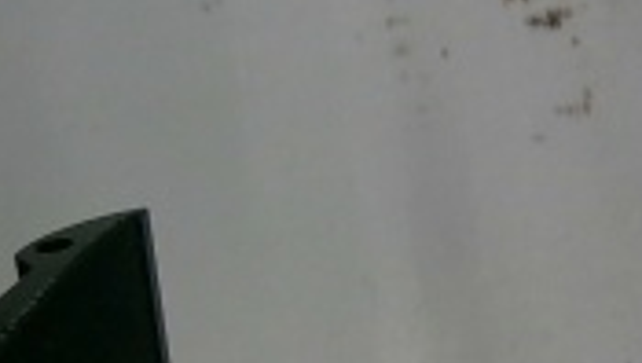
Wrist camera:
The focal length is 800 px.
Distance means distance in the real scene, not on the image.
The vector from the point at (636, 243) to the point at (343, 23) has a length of 0.129 m.
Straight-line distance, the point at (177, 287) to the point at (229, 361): 0.030 m.
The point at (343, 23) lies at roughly 0.284 m from the camera.
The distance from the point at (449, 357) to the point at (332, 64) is 0.109 m.
